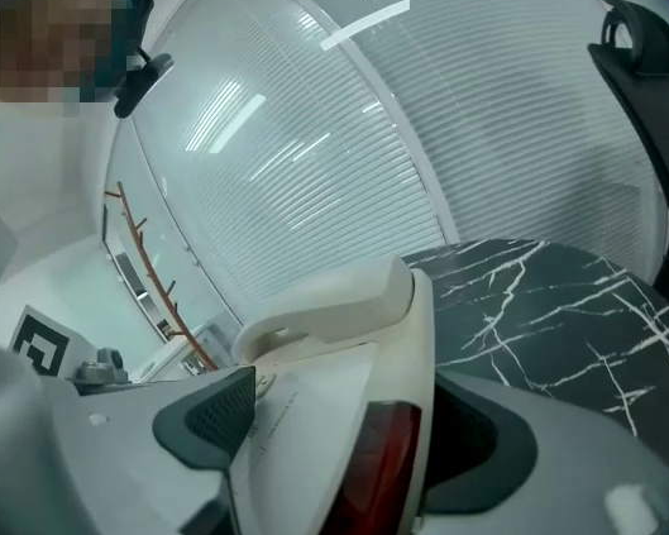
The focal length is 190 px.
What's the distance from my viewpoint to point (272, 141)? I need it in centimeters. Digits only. 58.8
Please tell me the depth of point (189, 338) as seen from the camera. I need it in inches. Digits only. 34.5
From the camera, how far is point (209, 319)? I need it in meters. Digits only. 1.129
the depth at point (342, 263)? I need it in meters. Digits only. 0.683
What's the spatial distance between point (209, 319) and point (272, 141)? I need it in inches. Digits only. 44.9
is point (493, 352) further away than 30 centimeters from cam no
